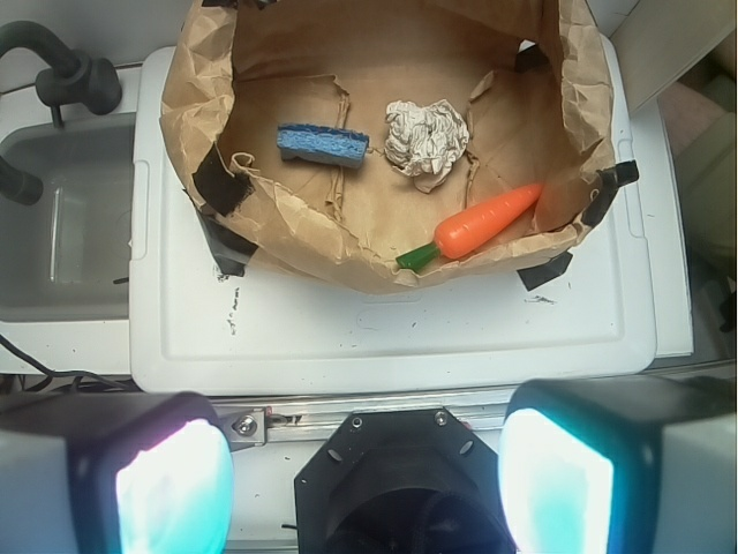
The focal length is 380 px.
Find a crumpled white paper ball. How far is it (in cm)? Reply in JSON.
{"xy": [427, 137], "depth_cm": 27.3}
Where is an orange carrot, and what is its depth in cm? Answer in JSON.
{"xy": [484, 221], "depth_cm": 27.2}
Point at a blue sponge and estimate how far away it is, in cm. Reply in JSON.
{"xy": [324, 146], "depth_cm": 27.2}
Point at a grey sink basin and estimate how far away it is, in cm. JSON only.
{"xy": [58, 231], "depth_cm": 38.6}
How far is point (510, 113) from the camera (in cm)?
29.7
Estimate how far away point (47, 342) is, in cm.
32.0
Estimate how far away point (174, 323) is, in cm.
29.6
